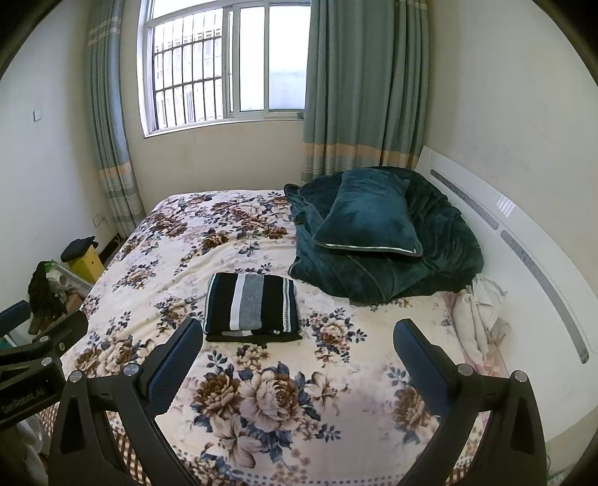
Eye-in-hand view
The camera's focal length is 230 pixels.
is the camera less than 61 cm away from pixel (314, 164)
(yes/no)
No

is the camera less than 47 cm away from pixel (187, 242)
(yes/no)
No

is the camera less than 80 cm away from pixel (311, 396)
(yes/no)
Yes

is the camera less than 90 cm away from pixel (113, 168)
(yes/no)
No

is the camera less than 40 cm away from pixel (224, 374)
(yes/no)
No

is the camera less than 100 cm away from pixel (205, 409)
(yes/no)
Yes

